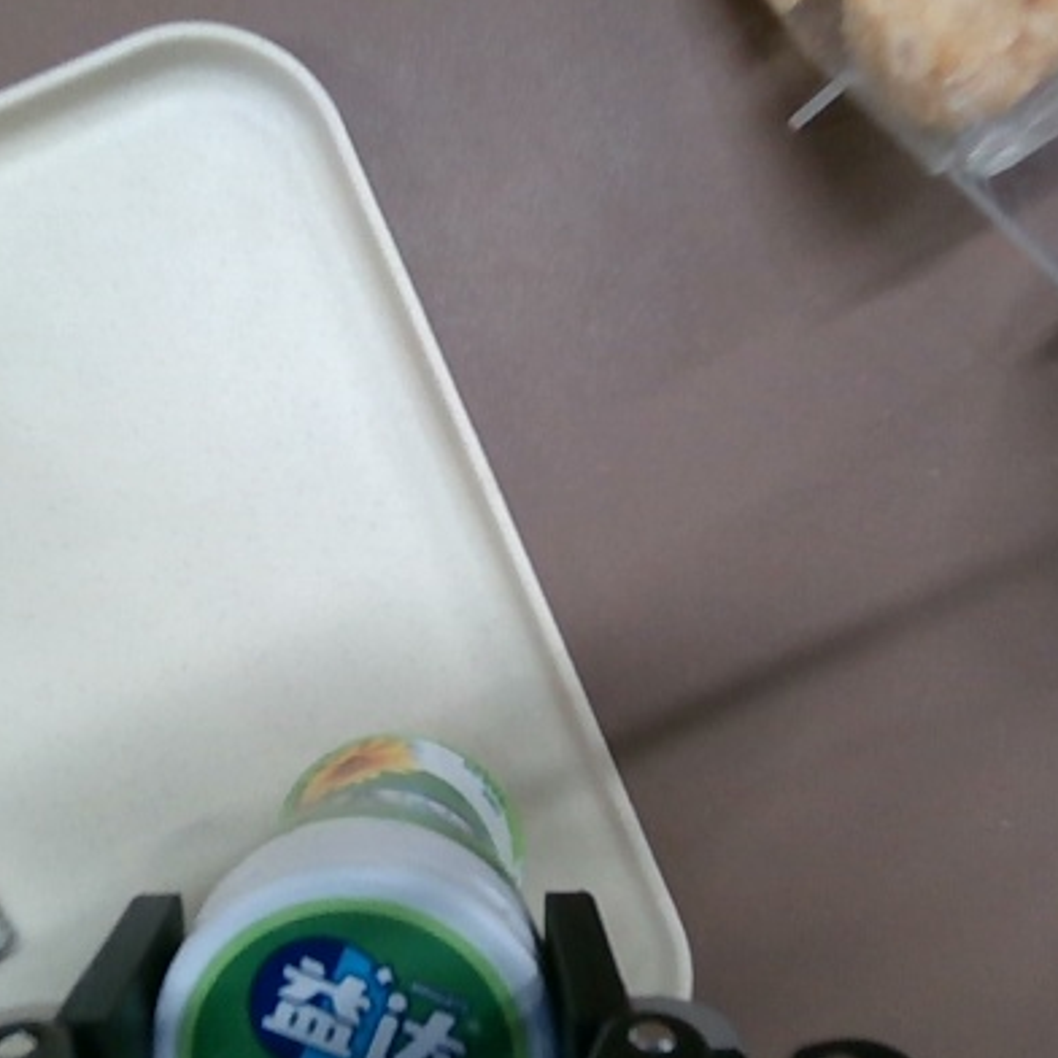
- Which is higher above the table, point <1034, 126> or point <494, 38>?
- Point <1034, 126>.
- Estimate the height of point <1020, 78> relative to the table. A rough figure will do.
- 6 cm.
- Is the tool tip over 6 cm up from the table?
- Yes.
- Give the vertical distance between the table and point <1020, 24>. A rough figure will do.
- 6 cm.
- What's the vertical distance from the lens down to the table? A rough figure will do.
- 25 cm.
